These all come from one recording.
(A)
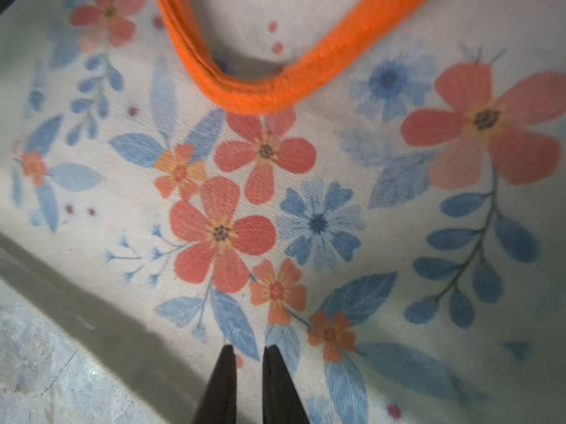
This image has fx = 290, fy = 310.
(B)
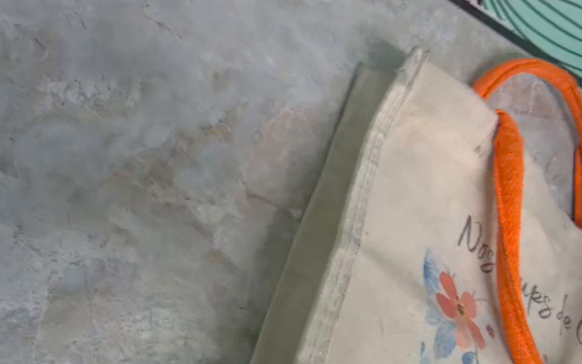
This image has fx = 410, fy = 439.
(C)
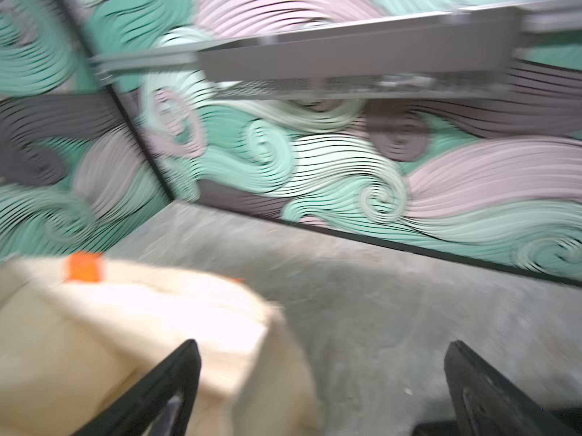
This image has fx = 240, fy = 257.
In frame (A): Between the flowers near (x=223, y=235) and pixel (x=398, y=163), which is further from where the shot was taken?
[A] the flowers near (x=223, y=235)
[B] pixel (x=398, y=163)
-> A
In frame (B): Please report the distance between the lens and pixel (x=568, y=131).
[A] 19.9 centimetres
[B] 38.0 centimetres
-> B
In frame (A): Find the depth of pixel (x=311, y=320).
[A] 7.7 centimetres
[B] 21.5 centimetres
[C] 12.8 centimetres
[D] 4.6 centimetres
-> C
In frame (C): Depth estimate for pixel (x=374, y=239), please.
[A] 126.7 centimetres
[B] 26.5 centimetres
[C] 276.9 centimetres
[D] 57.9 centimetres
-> D
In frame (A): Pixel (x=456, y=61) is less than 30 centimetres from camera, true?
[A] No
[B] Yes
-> B
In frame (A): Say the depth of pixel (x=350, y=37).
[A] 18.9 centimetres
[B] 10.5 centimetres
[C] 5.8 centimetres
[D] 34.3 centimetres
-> B
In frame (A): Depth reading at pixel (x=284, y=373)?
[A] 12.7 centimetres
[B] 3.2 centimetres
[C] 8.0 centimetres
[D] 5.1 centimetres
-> C
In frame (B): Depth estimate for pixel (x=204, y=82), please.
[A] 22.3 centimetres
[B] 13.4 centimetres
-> A
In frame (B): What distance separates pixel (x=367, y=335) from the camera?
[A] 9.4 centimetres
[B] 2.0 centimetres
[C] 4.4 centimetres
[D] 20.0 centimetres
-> D
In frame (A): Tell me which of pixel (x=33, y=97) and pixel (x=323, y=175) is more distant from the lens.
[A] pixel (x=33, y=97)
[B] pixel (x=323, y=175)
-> A
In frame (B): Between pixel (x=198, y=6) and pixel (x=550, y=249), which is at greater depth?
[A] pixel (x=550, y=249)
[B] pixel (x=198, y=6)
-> A
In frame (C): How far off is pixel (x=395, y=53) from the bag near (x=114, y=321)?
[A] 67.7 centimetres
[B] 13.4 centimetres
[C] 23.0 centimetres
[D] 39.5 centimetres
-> D
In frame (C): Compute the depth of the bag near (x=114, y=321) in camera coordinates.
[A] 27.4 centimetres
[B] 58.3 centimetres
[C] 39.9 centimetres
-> A
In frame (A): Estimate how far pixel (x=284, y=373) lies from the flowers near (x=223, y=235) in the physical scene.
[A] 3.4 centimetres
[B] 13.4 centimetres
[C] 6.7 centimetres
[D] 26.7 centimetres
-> C
